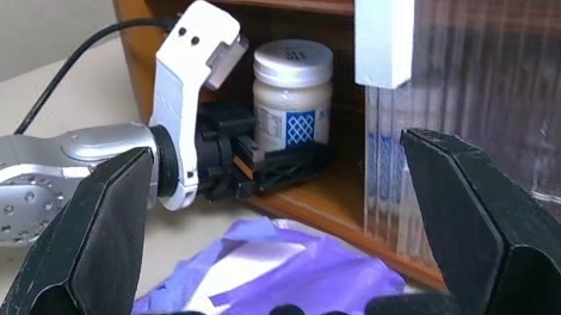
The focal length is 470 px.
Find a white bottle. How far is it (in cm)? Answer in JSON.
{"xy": [293, 67], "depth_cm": 27.9}
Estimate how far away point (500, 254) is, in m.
0.067
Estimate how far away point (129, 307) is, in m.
0.087
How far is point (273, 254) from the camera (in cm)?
23.2
